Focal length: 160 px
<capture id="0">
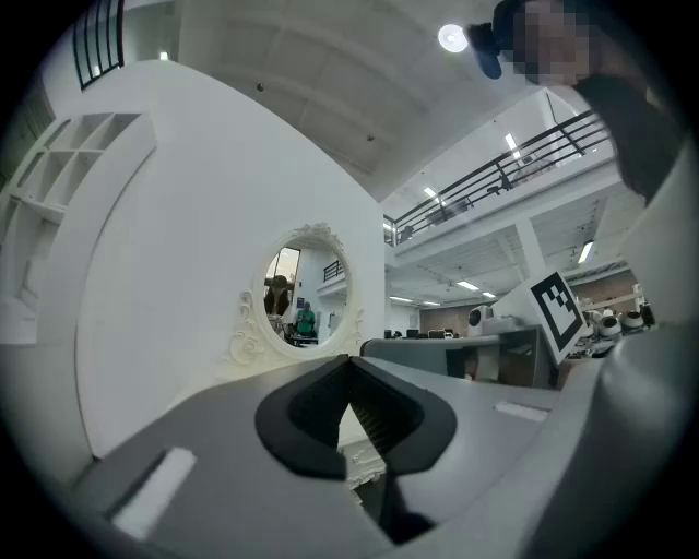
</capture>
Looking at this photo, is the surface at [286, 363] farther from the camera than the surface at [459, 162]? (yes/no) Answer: no
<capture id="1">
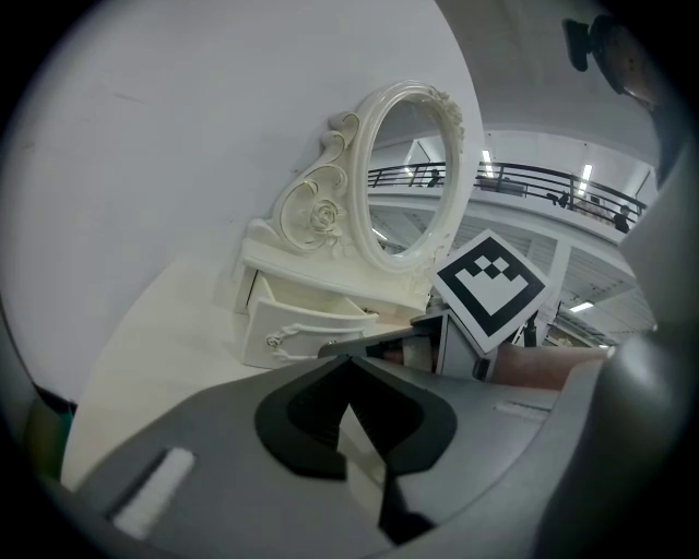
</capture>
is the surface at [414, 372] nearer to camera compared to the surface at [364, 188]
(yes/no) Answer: yes
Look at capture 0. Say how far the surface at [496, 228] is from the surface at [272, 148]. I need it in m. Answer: It comes to 3.14m.
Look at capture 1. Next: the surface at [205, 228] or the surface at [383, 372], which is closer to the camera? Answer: The surface at [383, 372] is closer to the camera.
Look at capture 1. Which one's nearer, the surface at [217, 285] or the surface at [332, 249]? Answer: the surface at [217, 285]
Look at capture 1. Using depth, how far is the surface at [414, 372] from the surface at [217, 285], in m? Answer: 0.35m
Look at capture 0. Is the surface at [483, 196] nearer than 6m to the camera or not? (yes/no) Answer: yes
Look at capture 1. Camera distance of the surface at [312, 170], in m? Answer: Approximately 0.28m.
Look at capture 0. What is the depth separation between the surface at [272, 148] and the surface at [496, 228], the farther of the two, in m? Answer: 1.17m behind.
